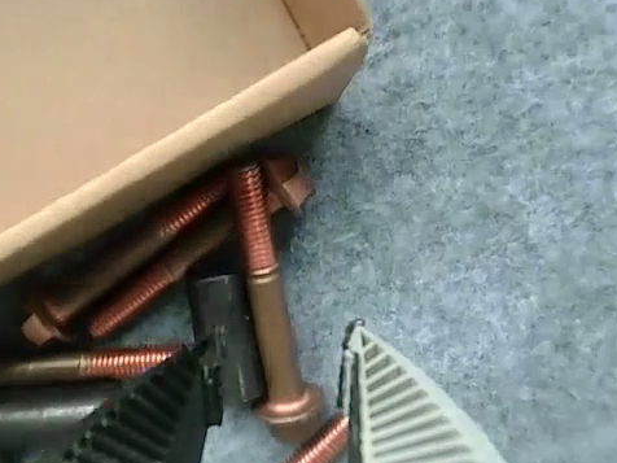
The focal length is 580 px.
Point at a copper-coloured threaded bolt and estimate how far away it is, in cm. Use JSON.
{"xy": [62, 302], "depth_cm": 15.9}
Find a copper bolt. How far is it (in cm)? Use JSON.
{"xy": [319, 451], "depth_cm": 16.5}
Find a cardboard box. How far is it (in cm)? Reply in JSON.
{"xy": [29, 95], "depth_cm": 16.5}
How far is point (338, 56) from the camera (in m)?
0.112
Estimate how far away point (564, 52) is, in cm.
16.0
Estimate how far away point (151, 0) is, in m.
0.162
